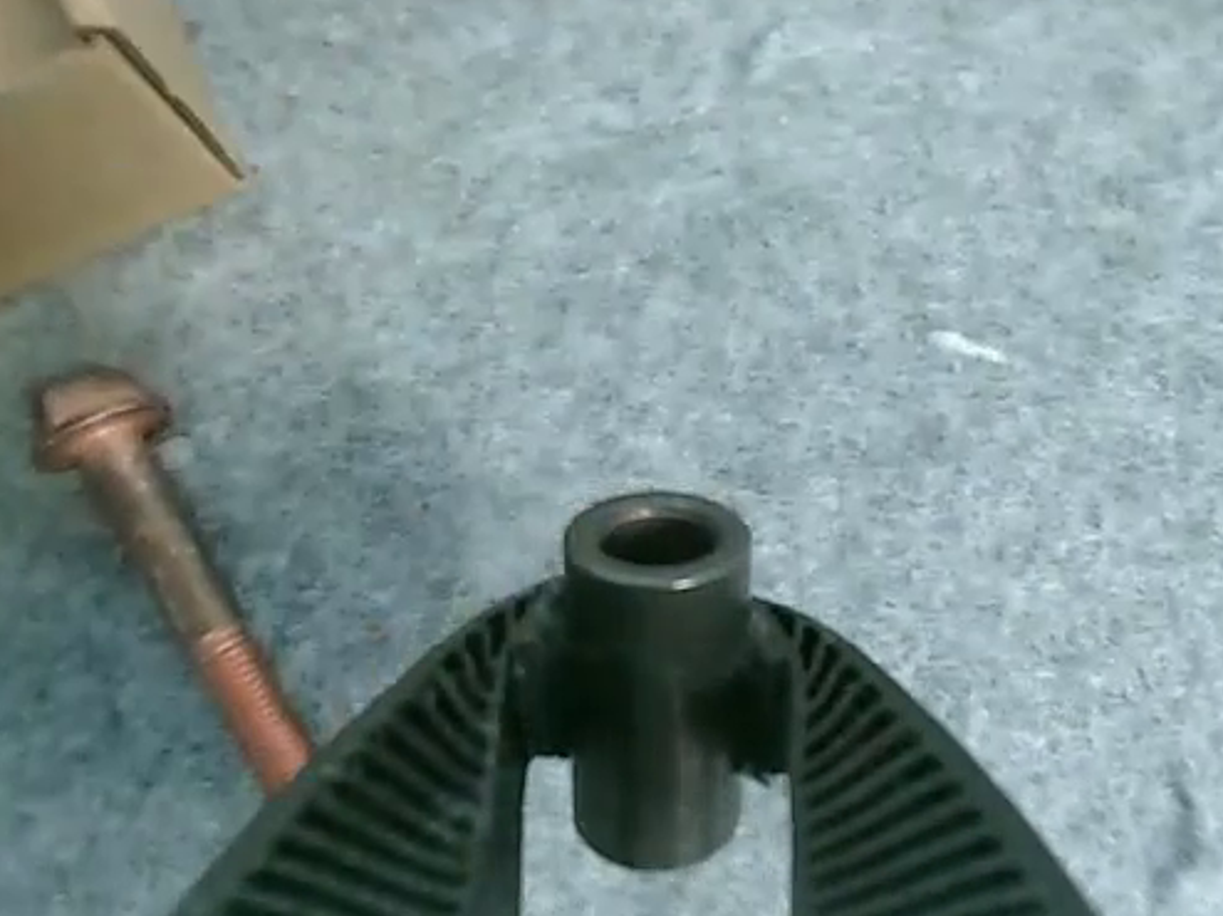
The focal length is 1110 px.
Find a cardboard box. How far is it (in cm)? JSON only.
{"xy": [63, 132], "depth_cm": 16.0}
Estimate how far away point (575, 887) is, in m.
0.17
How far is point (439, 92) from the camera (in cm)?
20.2
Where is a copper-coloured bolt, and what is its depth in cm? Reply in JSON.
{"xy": [102, 424], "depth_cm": 17.5}
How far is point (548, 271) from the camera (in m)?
0.20
